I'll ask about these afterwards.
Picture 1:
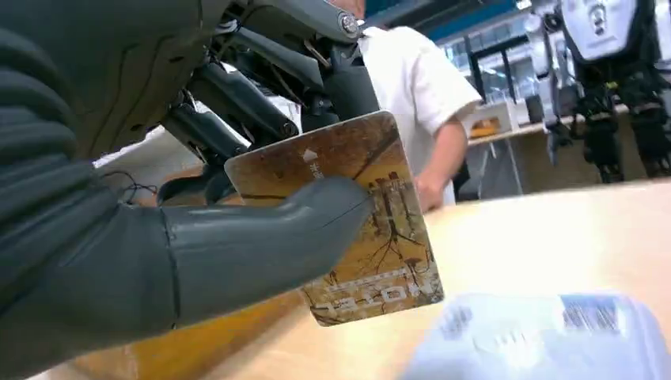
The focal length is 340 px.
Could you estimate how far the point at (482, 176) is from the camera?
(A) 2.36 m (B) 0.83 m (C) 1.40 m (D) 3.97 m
A
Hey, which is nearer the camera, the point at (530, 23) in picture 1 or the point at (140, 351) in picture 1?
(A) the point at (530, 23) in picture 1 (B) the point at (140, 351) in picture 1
B
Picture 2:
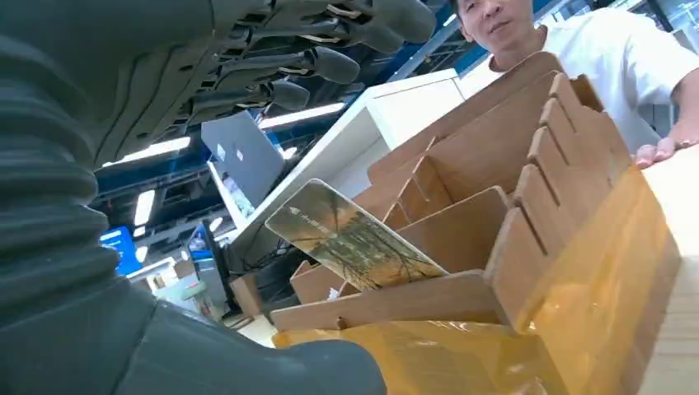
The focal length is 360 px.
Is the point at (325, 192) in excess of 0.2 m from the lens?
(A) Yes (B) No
B
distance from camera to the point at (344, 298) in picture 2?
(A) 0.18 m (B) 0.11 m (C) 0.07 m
A
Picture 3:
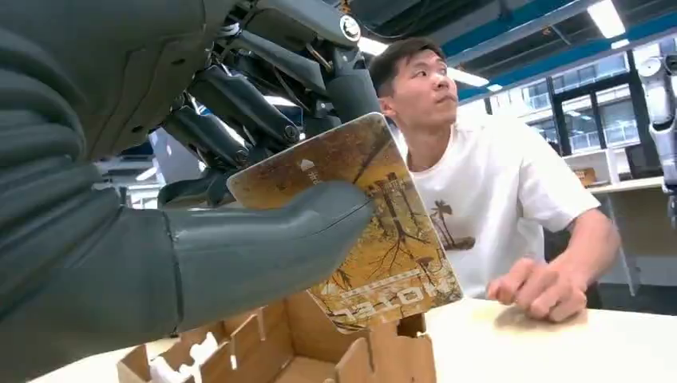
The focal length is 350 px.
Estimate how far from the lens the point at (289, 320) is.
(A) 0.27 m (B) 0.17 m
A
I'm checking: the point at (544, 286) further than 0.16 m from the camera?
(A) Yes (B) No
A
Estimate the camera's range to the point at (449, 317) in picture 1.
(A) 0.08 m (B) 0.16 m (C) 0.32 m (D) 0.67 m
B
